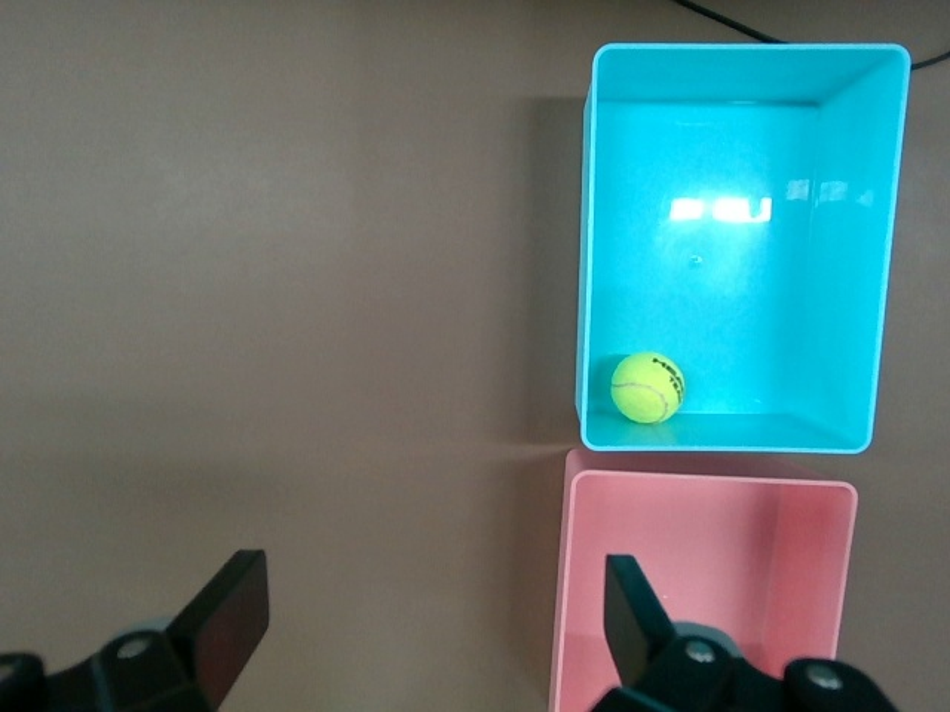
The yellow-green tennis ball sits 380 mm from the gripper's fingertips.
